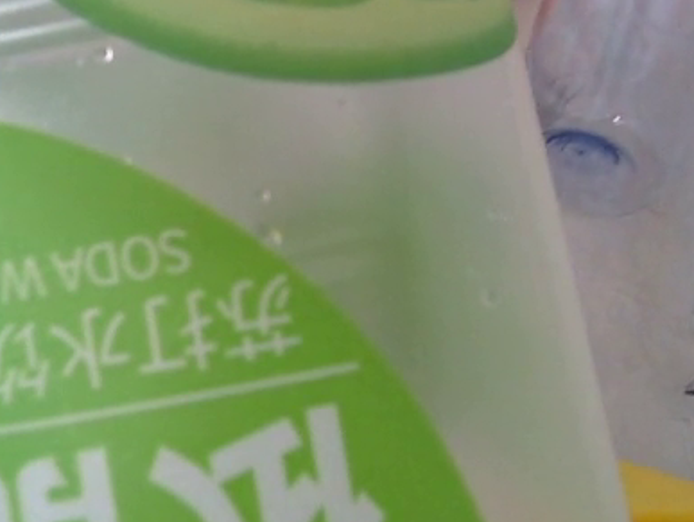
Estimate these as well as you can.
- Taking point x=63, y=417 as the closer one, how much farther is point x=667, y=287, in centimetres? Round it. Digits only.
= 19
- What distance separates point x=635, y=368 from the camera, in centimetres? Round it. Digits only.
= 22
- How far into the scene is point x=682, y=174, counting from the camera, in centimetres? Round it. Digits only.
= 24
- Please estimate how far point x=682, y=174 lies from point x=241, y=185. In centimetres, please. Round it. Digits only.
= 23
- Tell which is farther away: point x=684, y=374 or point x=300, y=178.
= point x=684, y=374
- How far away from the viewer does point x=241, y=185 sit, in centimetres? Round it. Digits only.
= 5
